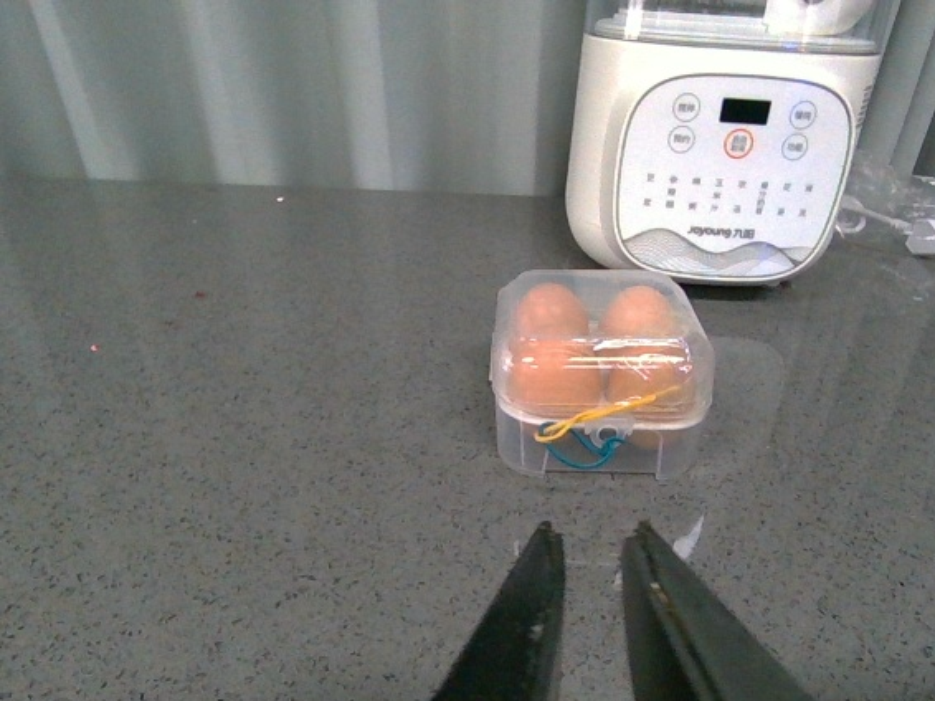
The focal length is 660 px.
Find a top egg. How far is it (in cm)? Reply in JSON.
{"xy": [549, 313], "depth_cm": 32.4}
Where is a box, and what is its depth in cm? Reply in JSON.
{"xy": [603, 359], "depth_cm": 28.7}
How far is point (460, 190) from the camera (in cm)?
71.6
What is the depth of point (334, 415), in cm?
34.4
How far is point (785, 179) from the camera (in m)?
0.432
